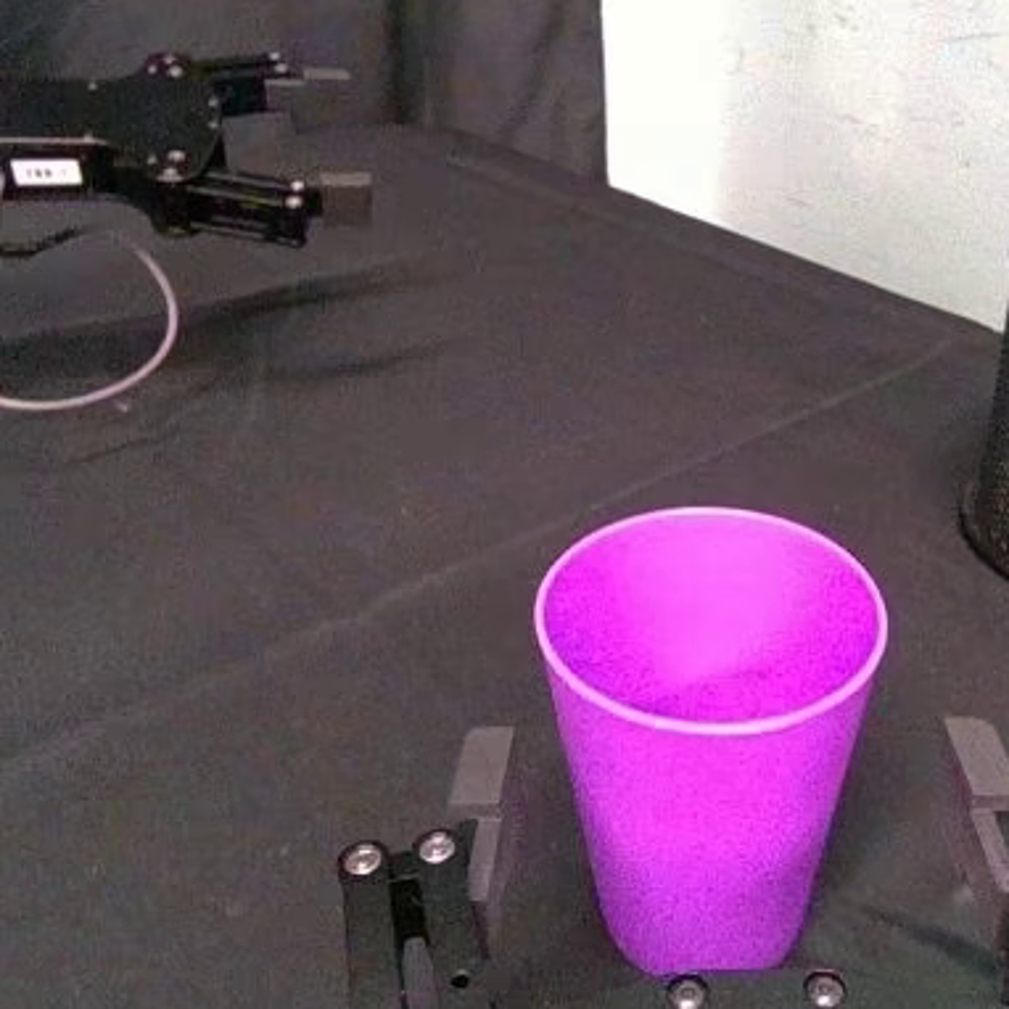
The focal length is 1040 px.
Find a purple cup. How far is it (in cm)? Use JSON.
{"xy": [711, 637], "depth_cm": 23.0}
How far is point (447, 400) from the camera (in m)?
0.439
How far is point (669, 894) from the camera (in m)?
0.189
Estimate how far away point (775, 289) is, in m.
0.557
